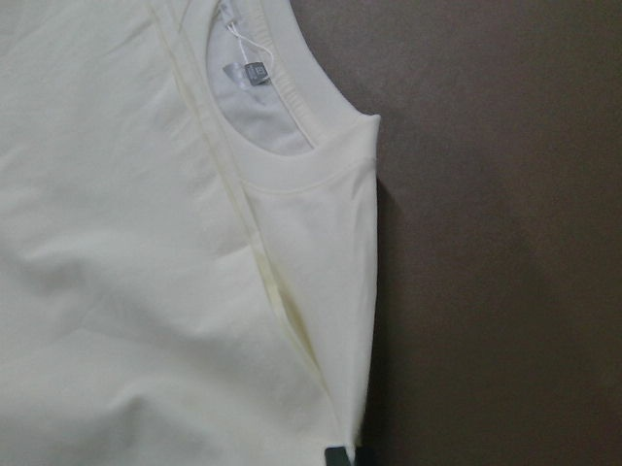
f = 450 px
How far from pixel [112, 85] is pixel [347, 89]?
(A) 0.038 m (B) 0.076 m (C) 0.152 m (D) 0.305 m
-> C
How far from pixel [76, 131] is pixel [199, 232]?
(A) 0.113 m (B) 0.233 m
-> A
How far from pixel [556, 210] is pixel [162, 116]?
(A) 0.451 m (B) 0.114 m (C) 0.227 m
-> C
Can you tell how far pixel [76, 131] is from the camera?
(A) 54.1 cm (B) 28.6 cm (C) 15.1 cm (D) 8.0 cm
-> B
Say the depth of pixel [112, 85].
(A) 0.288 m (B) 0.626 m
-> A
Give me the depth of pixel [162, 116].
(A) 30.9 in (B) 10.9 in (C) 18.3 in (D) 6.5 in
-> B
